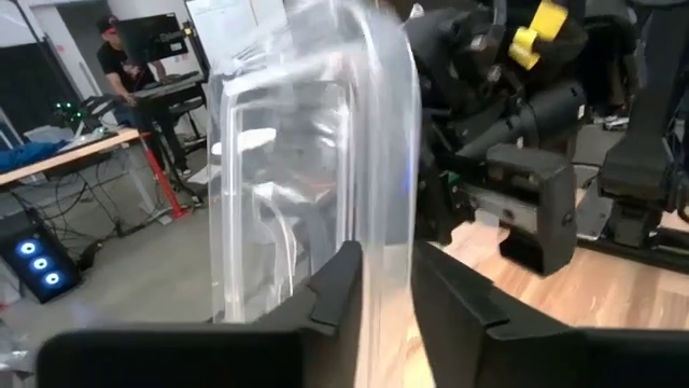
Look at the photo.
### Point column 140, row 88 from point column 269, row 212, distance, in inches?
About 135.0 inches

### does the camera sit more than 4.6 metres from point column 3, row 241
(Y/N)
N

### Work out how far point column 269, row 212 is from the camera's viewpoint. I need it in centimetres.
About 21.0 centimetres

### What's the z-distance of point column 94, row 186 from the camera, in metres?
About 2.909 metres

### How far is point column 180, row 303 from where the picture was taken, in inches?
About 76.0 inches

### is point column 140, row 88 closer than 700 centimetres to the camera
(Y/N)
Y

